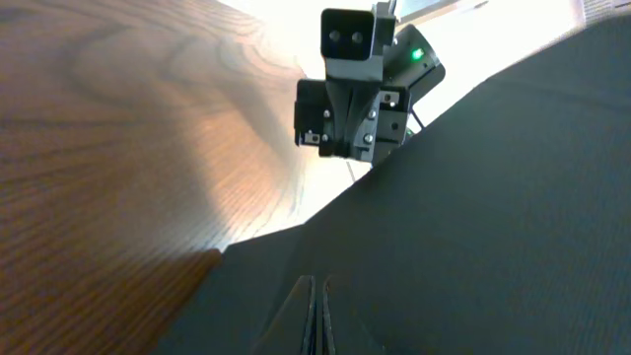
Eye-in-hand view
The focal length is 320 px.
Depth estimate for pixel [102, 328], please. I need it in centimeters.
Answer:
The camera is 17.9 centimeters from pixel [102, 328].
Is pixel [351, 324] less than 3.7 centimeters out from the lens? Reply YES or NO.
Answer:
NO
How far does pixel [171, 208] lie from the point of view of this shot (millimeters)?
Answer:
Maybe 261 millimeters.
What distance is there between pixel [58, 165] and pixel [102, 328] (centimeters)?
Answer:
Roughly 9.7 centimeters in a straight line.
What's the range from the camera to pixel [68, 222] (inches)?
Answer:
7.1 inches, roughly.
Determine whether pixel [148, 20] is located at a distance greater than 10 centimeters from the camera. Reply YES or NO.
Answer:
YES
